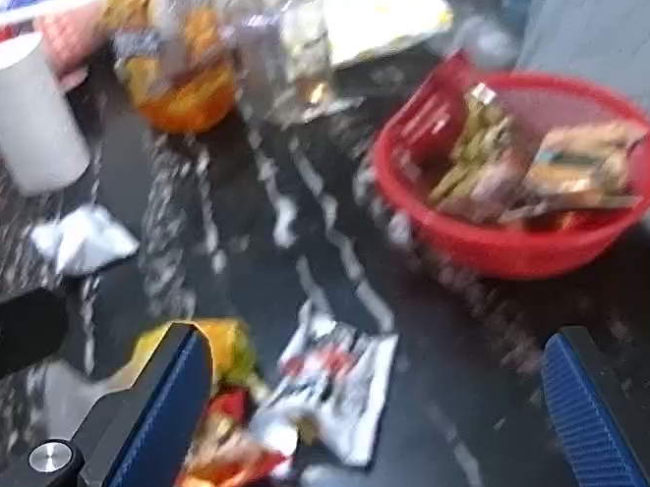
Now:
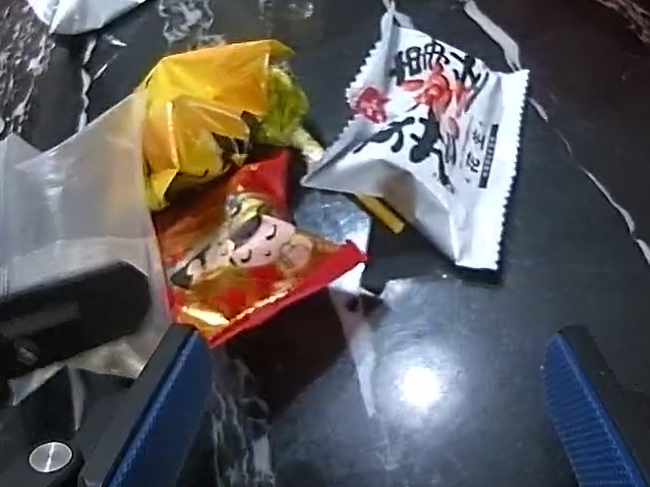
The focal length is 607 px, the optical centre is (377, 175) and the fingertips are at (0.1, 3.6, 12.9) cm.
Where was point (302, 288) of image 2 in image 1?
[255, 472]
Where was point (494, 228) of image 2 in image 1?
[367, 440]
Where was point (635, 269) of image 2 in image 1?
[449, 465]
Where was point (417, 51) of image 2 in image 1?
[322, 334]
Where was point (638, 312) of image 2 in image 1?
out of view
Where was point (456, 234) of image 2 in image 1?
[344, 444]
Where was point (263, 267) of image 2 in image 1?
[232, 461]
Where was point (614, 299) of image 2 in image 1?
[436, 482]
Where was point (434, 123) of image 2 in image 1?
[332, 379]
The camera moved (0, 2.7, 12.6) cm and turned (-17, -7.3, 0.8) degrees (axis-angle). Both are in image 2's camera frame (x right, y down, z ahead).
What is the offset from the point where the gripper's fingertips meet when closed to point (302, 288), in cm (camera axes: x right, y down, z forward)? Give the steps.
Match in image 1: (255, 472)
Lens distortion: too large to triangulate
Estimated depth ≈ 15.3 cm
Right of the camera = (x - centre x) × depth / focal length = (302 - 377) × 15.3 / 607 = -1.9 cm
Down from the camera = (y - centre y) × depth / focal length = (288 - 175) × 15.3 / 607 = 2.8 cm
Offset = (right, down, depth) - fingertips = (-1.9, 2.8, 15.3) - (0.1, 3.6, 12.9) = (-2.0, -0.8, 2.4) cm
Between the fingers? no
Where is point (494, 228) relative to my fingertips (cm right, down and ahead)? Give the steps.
Match in image 1: (367, 440)
Lens distortion: significant, but it mostly cancels in the depth
With the camera's turn undone = (367, 440) rotated by (17, 7.3, -0.8) degrees = (445, 245)
Parallax in x = 445 - 494 = -49 px
Pixels from centre = 445 - 377 = 68 px
Depth = (focal length × move right - pixels from centre × move ahead) / parallax = (607 × 0 - 68 × 12.6) / (-49) = (0 - 856.8) / (-49) = -856.8 / (-49) = 17.5 cm
Right of the camera = (x - centre x) × depth / focal length = (494 - 377) × 17.5 / 607 = 3.4 cm
Down from the camera = (y - centre y) × depth / focal length = (228 - 175) × 17.5 / 607 = 1.5 cm
Offset = (right, down, depth) - fingertips = (3.4, 1.5, 17.5) - (0.1, 3.6, 12.9) = (3.3, -2.1, 4.6) cm
Between the fingers? no
